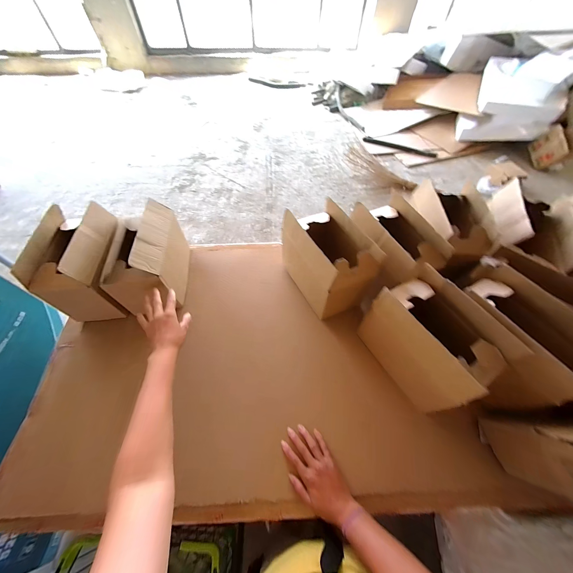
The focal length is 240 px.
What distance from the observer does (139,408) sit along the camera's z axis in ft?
1.25

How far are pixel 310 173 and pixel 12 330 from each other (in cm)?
226.9

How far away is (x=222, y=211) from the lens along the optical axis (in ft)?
6.62

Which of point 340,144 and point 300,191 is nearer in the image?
point 300,191

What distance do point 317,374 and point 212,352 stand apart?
0.32 meters

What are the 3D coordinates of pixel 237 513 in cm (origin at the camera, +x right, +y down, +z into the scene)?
(-9.5, 43.6, 46.4)

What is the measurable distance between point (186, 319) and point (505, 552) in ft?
3.27

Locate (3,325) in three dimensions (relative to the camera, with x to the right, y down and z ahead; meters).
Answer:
(-0.850, 0.117, 0.723)

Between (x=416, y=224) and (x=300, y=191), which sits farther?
(x=300, y=191)

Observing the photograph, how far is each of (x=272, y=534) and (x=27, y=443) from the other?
889mm

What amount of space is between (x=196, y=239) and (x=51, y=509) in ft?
5.24

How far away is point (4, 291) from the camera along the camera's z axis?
0.72 m

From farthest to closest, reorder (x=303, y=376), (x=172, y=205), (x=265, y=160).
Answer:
(x=265, y=160)
(x=172, y=205)
(x=303, y=376)

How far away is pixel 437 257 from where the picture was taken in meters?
0.57

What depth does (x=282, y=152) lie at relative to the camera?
2477 millimetres

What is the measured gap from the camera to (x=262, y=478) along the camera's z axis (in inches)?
25.89

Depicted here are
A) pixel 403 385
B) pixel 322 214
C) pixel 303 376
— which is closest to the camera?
pixel 403 385

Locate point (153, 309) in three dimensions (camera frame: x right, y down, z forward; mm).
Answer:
(-287, 50, 520)

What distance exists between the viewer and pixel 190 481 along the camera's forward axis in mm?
598

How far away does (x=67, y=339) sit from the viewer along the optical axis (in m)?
0.66

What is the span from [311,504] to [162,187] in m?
2.41

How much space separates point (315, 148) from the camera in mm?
2506
